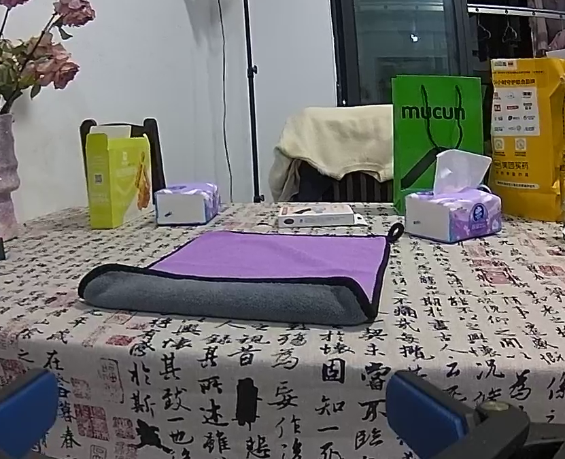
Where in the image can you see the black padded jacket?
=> Black padded jacket not visible.
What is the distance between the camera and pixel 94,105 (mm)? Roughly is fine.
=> 1352 mm.
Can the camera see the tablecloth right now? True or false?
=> True.
